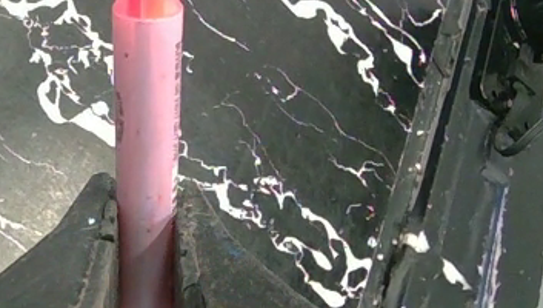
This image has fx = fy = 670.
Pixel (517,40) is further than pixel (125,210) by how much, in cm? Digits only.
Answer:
42.9
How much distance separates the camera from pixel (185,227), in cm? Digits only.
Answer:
11.0
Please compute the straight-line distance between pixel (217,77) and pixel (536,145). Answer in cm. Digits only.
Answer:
29.4
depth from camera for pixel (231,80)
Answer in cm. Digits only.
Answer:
36.0
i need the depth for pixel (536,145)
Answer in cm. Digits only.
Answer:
54.2
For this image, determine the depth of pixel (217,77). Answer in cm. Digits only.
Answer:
35.5
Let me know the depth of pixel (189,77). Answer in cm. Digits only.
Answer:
34.2
